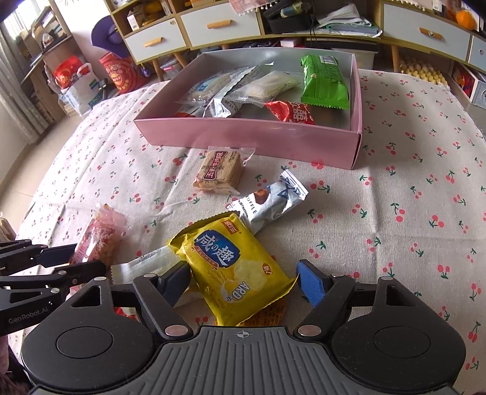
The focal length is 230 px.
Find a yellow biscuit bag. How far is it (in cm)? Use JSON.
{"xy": [238, 279], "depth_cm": 12.8}
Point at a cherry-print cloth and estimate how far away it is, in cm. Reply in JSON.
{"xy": [405, 215], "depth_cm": 15.7}
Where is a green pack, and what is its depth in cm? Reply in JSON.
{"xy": [324, 87], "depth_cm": 21.4}
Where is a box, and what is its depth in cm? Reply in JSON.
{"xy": [328, 145], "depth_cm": 18.2}
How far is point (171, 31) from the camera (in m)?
0.84
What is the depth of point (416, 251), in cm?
14.0
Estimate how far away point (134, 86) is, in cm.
124.4
